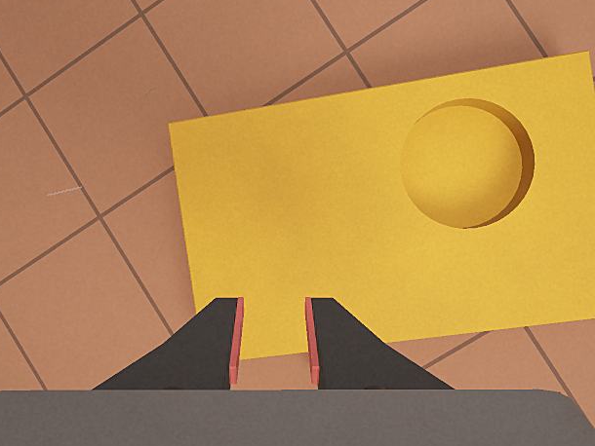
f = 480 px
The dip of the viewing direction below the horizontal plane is 86 degrees.
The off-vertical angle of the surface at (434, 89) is 90 degrees.
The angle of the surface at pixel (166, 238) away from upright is 90 degrees.
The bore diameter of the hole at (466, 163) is 0.041 m.
